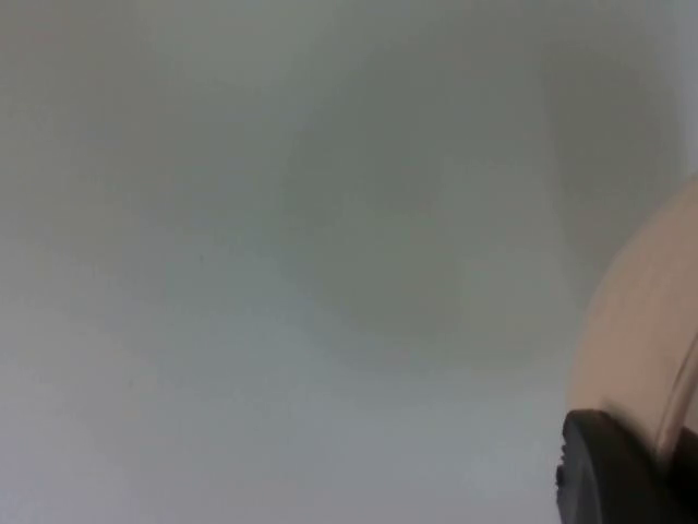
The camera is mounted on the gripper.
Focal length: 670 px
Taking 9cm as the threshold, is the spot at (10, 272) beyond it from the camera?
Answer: yes
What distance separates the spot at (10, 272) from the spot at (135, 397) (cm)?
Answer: about 5.7cm
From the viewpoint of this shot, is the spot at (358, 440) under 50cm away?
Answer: yes
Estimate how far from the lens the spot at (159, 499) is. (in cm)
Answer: about 23.5cm
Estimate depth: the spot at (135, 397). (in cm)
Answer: about 22.8cm
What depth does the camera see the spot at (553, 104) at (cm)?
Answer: about 23.4cm
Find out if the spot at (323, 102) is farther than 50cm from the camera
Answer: no
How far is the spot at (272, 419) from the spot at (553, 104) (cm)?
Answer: about 14.8cm
